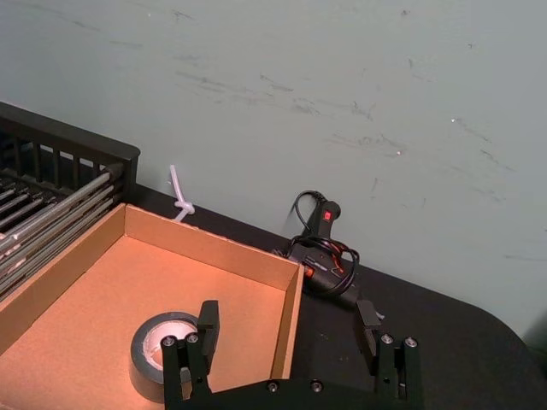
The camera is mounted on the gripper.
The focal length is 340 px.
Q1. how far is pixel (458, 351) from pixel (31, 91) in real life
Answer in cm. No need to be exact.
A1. 61 centimeters

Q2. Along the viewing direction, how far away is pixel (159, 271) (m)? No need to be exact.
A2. 0.34 meters

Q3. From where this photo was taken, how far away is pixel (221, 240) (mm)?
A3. 346 millimeters

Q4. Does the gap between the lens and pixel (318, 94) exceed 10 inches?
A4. Yes

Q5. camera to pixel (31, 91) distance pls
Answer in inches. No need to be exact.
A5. 17 inches

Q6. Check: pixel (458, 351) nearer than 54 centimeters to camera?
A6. Yes

